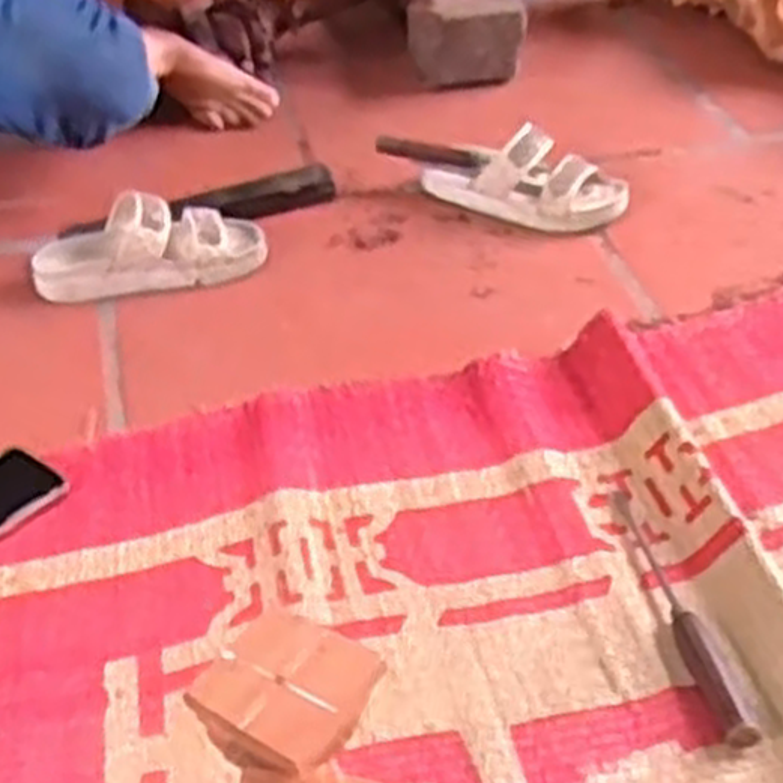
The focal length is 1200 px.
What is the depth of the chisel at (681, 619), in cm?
86.0
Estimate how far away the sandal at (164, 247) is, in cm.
120.3
